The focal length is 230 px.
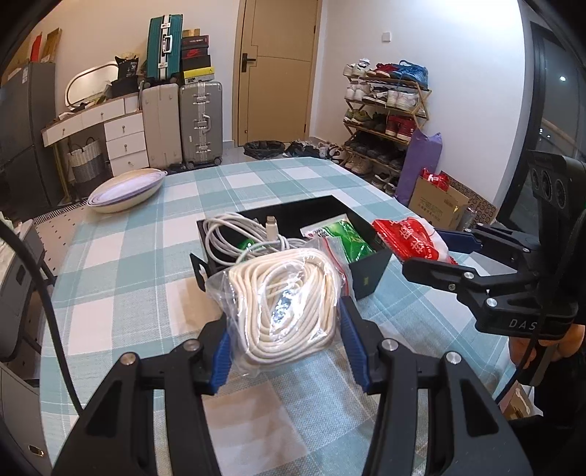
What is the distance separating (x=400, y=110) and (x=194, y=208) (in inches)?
56.11

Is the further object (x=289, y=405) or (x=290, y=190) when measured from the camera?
(x=290, y=190)

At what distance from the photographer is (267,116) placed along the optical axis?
2.190 meters

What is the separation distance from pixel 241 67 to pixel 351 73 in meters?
1.106

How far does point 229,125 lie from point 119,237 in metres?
2.185

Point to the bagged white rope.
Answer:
(282, 308)

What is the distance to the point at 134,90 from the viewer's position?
3.666 ft

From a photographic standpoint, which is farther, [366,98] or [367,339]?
[366,98]

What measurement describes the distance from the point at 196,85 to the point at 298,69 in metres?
1.262

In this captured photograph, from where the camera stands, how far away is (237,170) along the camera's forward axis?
0.543m

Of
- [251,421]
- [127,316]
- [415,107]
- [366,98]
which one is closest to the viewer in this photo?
[251,421]

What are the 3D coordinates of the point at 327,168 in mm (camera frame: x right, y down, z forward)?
(98, -208, 598)

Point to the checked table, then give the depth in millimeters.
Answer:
(121, 256), 267 millimeters

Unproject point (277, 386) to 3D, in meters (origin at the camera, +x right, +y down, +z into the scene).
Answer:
(-0.013, 0.123, 0.166)

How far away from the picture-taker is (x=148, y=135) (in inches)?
53.32

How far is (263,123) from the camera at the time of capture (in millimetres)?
2231

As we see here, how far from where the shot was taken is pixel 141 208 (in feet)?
1.224

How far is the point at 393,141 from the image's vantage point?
4.930 feet

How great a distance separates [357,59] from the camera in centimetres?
152.1
